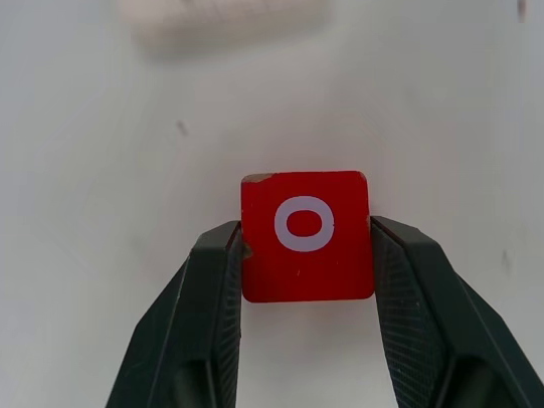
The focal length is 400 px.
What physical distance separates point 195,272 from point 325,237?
35 millimetres

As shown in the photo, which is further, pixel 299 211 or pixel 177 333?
pixel 299 211

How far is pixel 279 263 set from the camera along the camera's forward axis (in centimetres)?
9.4

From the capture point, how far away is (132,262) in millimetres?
111

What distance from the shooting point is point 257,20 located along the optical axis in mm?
108

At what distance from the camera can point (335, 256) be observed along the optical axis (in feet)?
0.308

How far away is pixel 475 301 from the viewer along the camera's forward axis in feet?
0.209

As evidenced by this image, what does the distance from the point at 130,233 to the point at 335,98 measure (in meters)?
0.069

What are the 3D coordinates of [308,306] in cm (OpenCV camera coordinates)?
(1.0, 2.7, 10.5)

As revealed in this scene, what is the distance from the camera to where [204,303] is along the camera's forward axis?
6.7 cm

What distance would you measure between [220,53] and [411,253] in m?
0.074

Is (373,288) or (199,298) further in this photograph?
(373,288)

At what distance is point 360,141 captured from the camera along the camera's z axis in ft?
0.367

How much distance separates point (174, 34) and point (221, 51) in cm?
1.4

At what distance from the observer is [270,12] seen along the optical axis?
0.354 ft

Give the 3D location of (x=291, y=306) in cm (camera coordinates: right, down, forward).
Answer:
(0.5, 2.7, 10.5)

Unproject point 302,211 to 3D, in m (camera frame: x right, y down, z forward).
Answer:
(0.007, 0.002, 0.095)

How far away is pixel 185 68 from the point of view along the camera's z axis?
0.110 meters

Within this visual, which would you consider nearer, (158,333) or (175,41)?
(158,333)

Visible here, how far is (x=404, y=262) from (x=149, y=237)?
0.231 ft
